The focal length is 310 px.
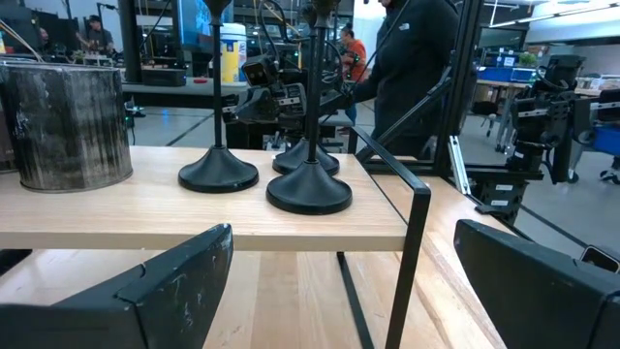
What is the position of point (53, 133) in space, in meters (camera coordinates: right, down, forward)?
(-0.179, -0.031, 0.215)

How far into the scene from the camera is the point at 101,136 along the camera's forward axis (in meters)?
0.234

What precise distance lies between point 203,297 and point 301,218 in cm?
13.0

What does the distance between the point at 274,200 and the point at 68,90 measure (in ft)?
0.520

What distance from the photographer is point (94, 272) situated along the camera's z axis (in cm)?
36.6

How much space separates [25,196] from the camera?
0.217 m

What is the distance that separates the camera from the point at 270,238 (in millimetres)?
191

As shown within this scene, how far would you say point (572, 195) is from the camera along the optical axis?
2.904 metres

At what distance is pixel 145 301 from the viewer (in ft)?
0.202

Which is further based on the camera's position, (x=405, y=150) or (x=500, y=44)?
(x=500, y=44)

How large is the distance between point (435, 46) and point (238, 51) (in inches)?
27.25

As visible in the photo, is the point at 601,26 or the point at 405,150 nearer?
the point at 405,150

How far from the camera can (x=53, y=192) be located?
22.5cm

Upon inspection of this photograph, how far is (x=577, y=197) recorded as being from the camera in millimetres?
2858

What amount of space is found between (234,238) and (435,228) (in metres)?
0.429

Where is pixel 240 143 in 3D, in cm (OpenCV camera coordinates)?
(-25.4, -12.0, 111.2)

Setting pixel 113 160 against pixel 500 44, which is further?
pixel 500 44
